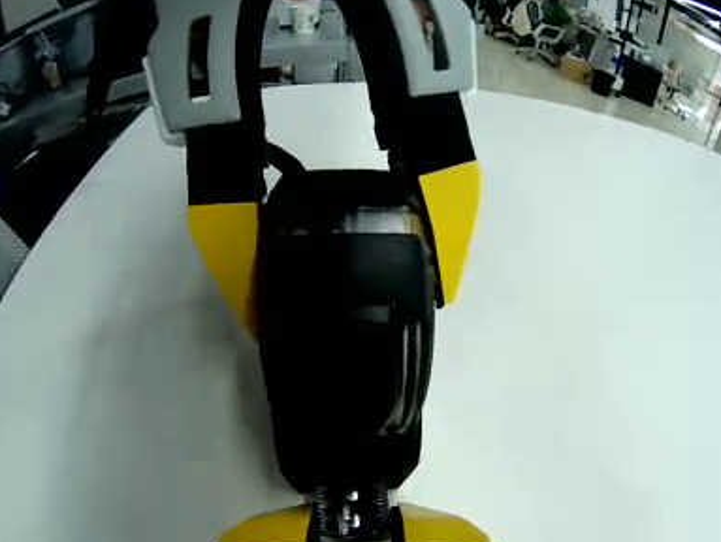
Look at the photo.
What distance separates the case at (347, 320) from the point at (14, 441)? 17.2 centimeters
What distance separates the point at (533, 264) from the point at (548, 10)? 506.8 centimeters
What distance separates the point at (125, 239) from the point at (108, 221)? 3.5 centimeters
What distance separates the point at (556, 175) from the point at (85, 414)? 36.0 centimeters
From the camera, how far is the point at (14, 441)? 12.0 centimeters
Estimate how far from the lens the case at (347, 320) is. 9.3 centimeters
